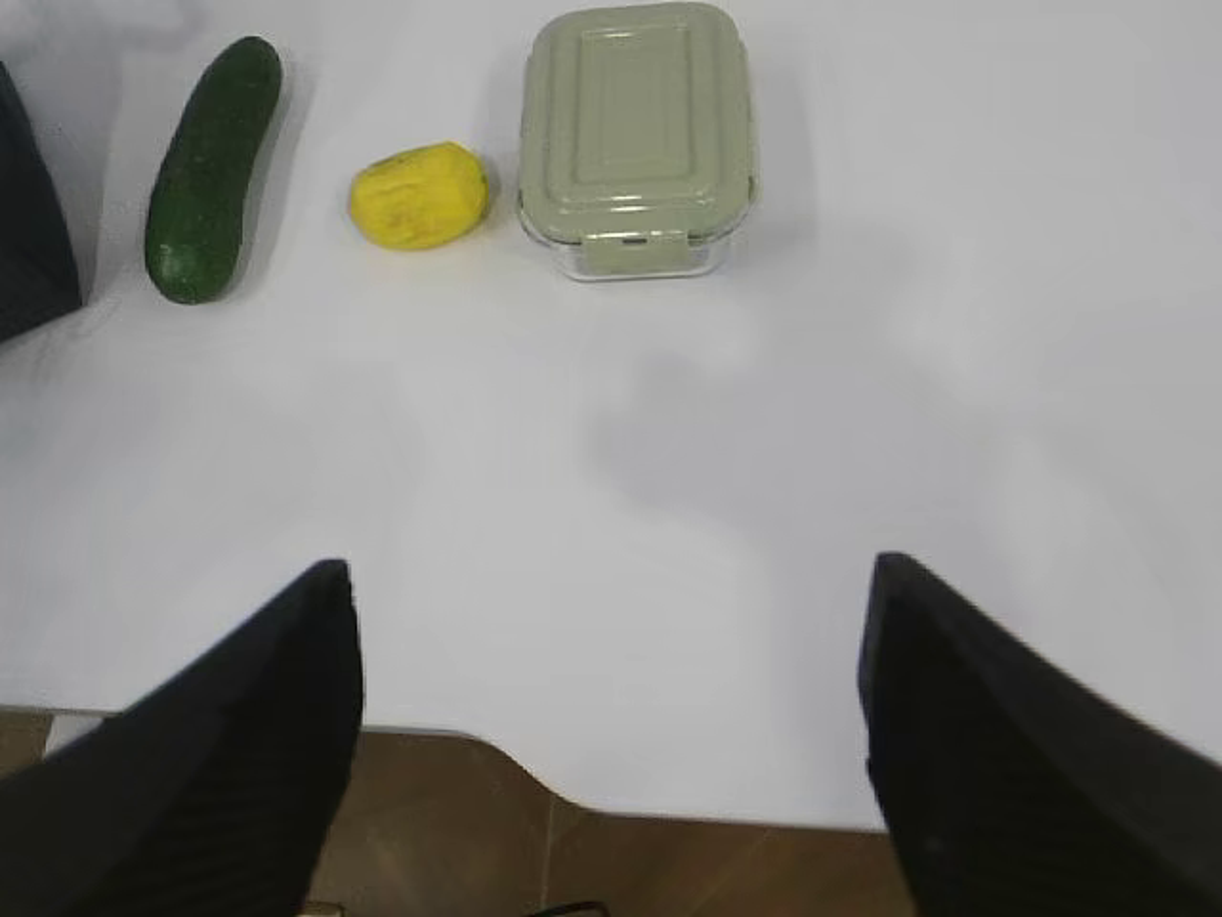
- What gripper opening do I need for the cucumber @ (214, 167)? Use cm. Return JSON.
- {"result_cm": 5.4}
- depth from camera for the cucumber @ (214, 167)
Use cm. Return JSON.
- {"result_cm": 47.6}
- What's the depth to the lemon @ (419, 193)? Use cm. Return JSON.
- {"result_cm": 44.9}
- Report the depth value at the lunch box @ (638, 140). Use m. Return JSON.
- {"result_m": 0.422}
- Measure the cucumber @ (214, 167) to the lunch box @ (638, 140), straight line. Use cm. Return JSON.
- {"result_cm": 21.9}
